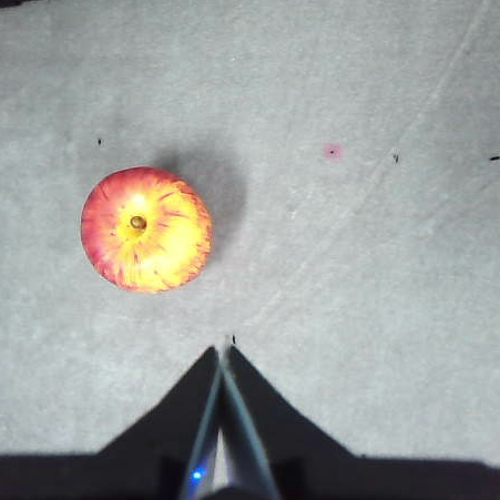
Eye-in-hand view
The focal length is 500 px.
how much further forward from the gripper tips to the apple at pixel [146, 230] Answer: about 0.154 meters
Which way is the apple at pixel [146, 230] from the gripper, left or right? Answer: left
